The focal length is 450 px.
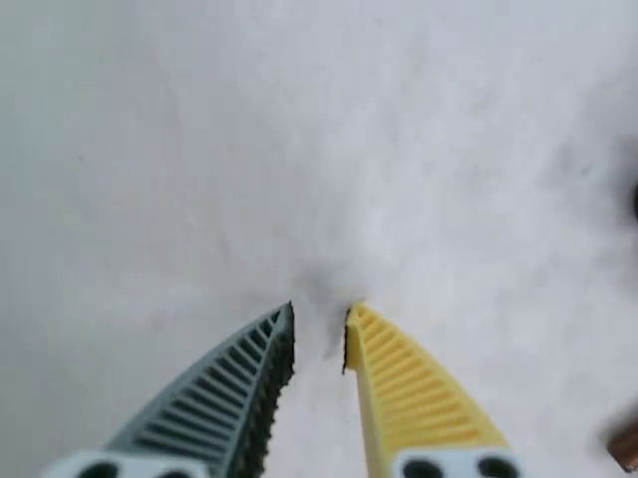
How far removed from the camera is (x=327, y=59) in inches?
4.82

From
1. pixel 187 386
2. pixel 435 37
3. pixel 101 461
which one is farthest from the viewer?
pixel 435 37

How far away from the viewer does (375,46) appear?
0.12 meters

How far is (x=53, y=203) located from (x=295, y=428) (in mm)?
98

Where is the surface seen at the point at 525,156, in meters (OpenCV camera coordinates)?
(0.057, -0.024, 0.126)

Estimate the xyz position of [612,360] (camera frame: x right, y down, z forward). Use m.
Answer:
(0.087, 0.036, 0.134)

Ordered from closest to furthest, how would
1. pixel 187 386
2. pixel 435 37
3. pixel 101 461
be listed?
pixel 101 461 → pixel 187 386 → pixel 435 37

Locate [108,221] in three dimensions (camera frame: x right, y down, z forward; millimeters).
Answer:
(-61, -6, 130)

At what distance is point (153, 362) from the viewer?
13.7 cm

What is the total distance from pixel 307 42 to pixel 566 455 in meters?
0.14

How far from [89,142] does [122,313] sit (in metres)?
0.05

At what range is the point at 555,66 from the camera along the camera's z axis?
4.79 inches

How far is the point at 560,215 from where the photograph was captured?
12.8 cm

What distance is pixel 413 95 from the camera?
0.12 meters

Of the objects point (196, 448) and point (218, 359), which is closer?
point (196, 448)

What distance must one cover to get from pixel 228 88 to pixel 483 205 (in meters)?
0.08

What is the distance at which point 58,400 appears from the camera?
0.14m

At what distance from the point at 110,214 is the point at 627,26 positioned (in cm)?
15.2

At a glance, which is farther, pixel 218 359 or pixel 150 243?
pixel 150 243

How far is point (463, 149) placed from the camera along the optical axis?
0.13 metres

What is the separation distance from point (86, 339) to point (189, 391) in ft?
0.20

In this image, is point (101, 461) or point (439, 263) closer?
point (101, 461)

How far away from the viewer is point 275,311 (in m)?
0.12
